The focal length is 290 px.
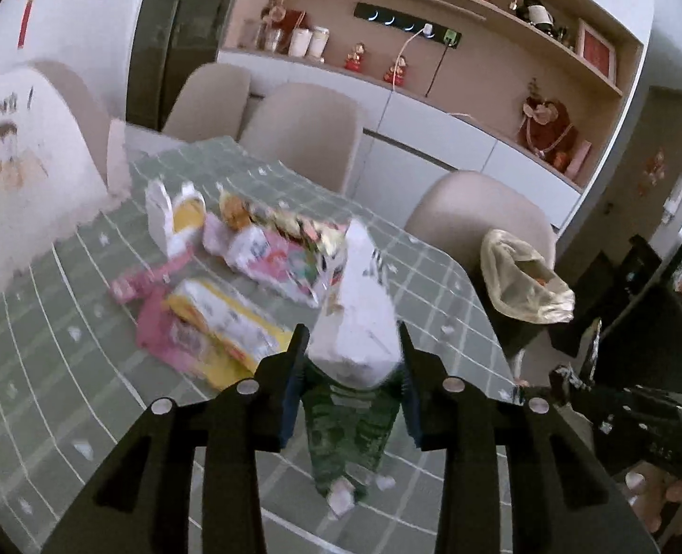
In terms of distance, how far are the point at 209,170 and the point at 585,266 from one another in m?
2.86

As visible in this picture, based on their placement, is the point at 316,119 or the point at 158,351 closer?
the point at 158,351

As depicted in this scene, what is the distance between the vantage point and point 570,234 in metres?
2.22

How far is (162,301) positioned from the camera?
0.21 m

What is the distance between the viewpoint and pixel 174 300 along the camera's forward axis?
0.19 m

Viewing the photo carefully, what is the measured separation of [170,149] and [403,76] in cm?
103.0

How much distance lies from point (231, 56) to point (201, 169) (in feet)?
3.14

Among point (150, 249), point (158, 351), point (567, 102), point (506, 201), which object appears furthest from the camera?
point (567, 102)

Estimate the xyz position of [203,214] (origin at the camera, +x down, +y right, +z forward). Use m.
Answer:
(-0.070, -0.157, 0.299)

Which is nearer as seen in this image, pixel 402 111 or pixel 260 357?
pixel 260 357

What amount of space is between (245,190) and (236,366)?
0.31m

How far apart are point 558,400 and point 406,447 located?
12.9cm

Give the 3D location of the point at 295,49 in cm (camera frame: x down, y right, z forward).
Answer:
(-98.3, -21.0, 96.1)

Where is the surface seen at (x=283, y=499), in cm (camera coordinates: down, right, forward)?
(15.5, -4.1, 15.5)

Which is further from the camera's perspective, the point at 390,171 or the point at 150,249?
the point at 390,171

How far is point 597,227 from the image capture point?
6.028 ft

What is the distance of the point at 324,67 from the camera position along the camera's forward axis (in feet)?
2.91

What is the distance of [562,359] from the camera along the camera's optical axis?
1522 millimetres

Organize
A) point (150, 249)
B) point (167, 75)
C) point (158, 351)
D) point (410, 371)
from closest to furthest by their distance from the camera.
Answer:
1. point (410, 371)
2. point (158, 351)
3. point (150, 249)
4. point (167, 75)

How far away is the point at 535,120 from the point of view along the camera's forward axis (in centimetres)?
89.3

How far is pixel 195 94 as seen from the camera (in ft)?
3.13

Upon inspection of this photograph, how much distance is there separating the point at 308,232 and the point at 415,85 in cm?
113.0

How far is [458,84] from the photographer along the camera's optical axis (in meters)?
0.97
